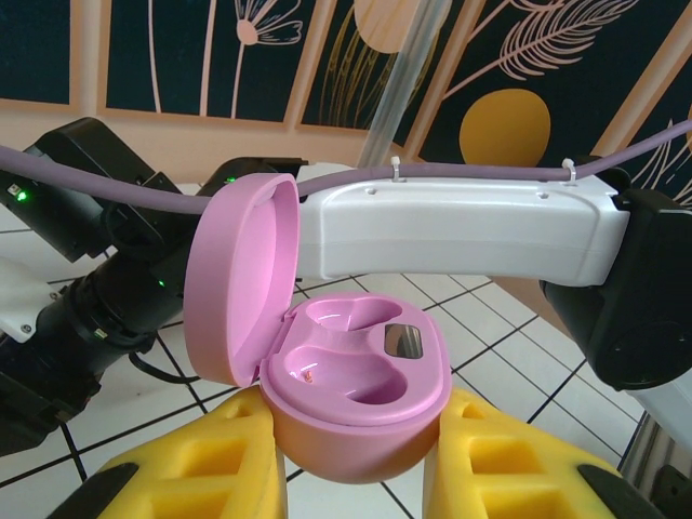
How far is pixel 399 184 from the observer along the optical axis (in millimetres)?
238

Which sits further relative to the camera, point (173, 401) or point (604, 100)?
point (604, 100)

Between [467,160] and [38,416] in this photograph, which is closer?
[38,416]

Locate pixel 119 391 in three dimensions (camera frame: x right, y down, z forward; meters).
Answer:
(-0.193, 0.112, 0.366)

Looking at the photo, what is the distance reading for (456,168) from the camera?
0.808 ft

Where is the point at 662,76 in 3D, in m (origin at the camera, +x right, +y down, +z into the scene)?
(0.481, -0.281, 0.640)

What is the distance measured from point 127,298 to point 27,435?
0.365 ft

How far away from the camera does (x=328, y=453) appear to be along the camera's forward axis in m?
0.075

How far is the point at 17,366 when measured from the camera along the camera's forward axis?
0.814 ft

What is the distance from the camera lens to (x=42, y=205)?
0.227 m

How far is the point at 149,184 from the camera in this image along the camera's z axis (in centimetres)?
25.0

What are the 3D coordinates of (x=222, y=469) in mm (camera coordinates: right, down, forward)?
(-20, 34, 70)

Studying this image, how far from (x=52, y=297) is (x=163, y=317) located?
8.9 centimetres

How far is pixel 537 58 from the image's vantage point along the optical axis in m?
0.751

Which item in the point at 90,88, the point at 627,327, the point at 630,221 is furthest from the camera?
the point at 90,88

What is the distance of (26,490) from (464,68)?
2.946ft

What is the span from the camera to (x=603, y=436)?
536 millimetres

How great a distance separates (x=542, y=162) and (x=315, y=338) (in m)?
0.794

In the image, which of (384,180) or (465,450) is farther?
(384,180)

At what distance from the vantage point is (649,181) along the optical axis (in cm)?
66.7

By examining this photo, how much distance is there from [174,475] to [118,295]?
22.2 cm

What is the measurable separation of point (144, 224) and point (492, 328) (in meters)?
0.565

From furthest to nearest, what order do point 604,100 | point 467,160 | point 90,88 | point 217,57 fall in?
point 467,160
point 604,100
point 217,57
point 90,88
